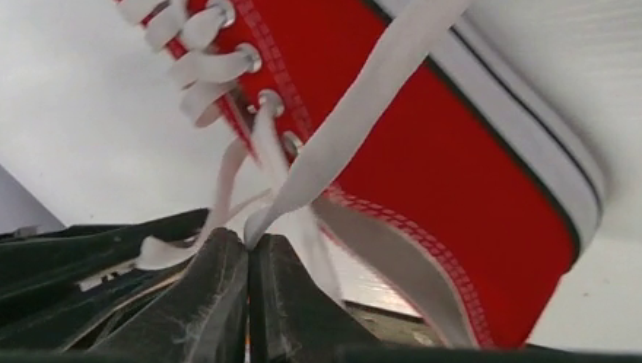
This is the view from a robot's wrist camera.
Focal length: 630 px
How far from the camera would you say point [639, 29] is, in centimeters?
approximately 17.7cm
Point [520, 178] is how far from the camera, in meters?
approximately 0.201m
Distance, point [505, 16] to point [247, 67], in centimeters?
approximately 8.0cm
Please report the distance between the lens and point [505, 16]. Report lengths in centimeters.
approximately 19.6cm
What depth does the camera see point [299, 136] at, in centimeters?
approximately 19.3cm
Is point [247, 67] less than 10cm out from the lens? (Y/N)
N
